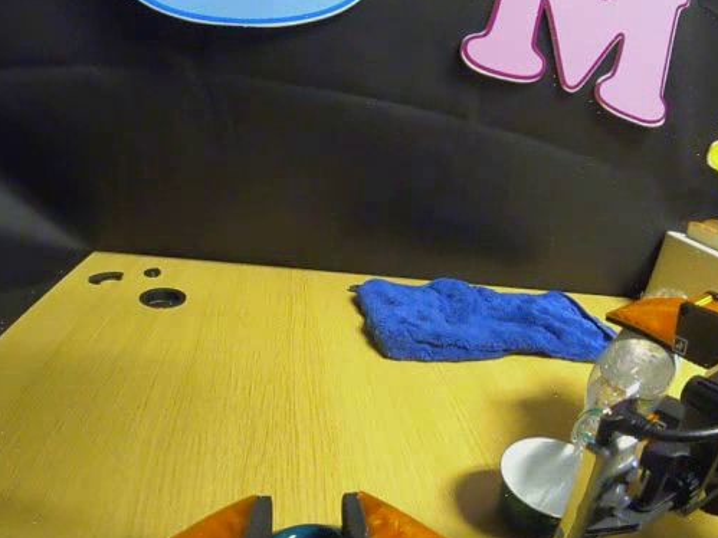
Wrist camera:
[request] i need the depth for the point at (124, 200)
Report lengths in centimeters. Roughly is fine.
[reply] 54
[request] i need the depth for the point at (13, 76)
Report lengths in centimeters. Roughly is fine.
[reply] 39
[request] i need the depth for the point at (76, 137)
Report lengths in centimeters. Roughly is fine.
[reply] 46
[request] i need the depth for the point at (29, 498)
Report lengths in centimeters. Roughly is fine.
[reply] 20
[request] i need the depth for the point at (285, 302)
Report lengths in centimeters. Roughly is fine.
[reply] 57
[request] i need the depth for the point at (98, 492)
Report lengths in centimeters. Roughly is fine.
[reply] 22
[request] Next, the distance between the point at (213, 328) and the point at (124, 200). Report lengths in centimeters. Roughly is fine.
[reply] 24
[request] How far from the camera would you say the point at (213, 328) is? Report lengths in centimeters. Roughly is fine.
[reply] 47
